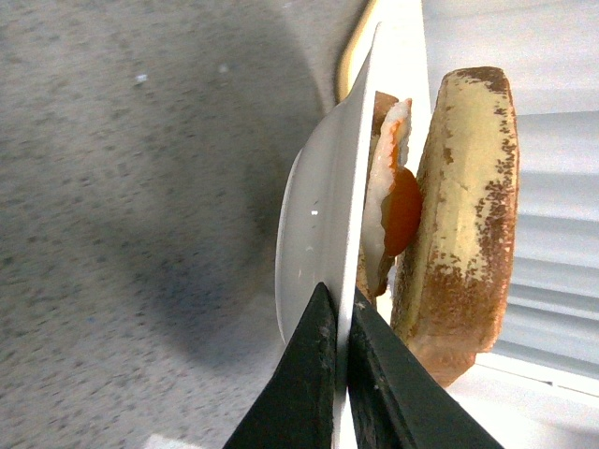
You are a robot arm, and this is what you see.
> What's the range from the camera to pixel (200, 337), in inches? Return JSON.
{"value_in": 6.7}
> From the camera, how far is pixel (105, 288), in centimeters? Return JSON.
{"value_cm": 12.6}
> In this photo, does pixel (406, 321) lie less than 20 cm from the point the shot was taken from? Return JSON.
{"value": true}
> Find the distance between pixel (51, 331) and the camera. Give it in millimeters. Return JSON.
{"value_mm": 112}
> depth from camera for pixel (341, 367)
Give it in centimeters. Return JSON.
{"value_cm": 8.2}
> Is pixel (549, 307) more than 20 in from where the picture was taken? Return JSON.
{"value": true}
